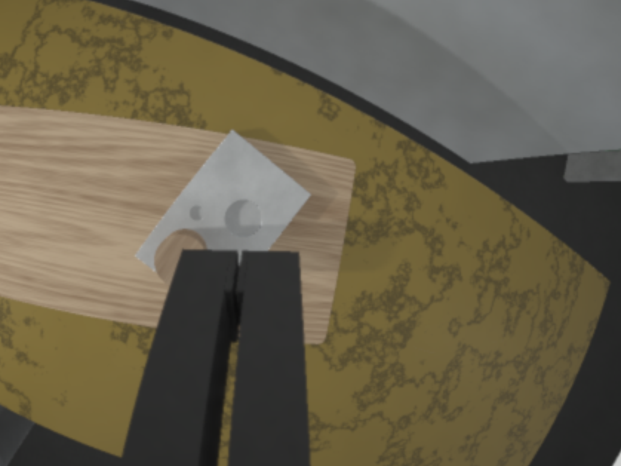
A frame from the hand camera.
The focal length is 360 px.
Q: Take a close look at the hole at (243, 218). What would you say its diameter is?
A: 1.5 inches
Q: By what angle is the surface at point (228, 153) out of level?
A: 0 deg
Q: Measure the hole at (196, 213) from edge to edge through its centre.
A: 0.6 inches
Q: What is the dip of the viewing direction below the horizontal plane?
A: 73 deg
